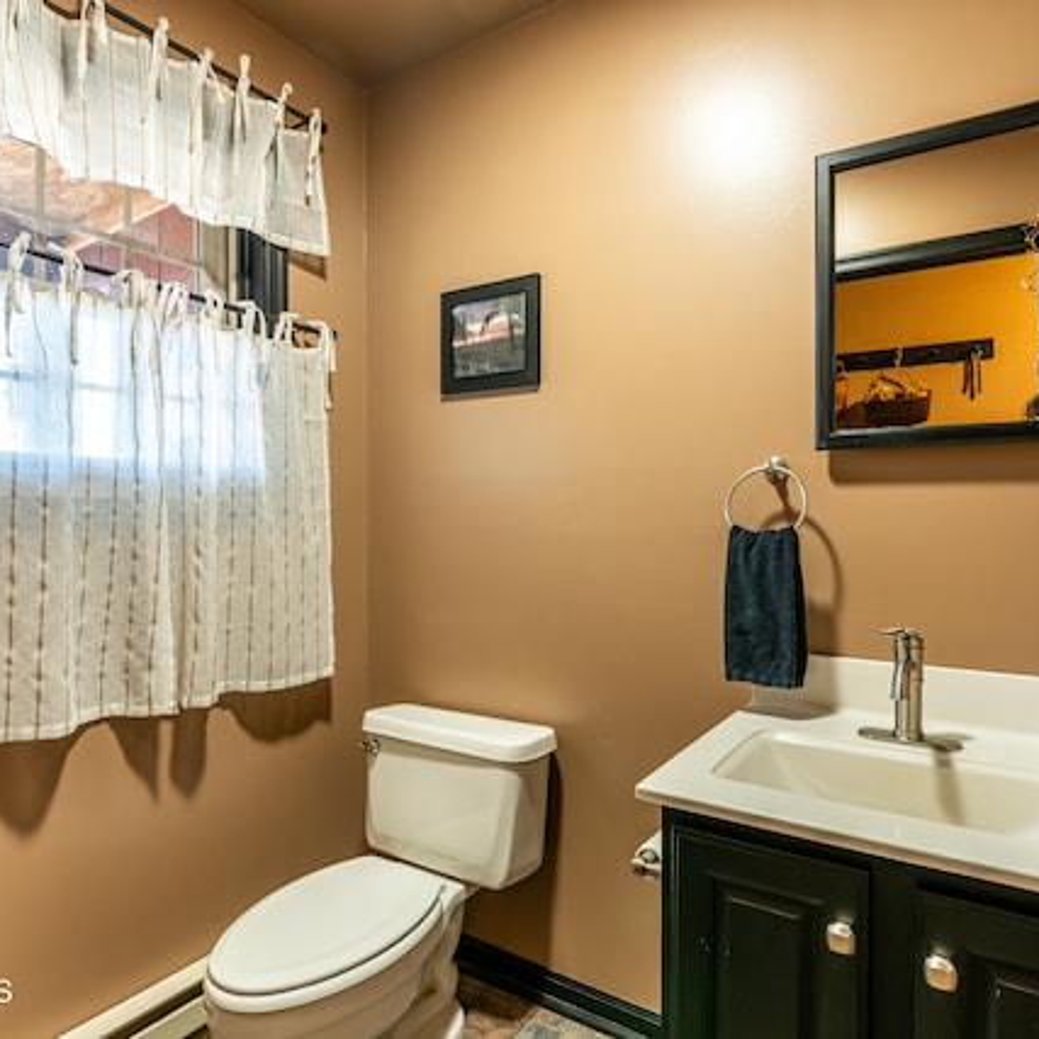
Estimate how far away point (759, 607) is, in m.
1.41
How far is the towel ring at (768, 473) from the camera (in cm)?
148.0
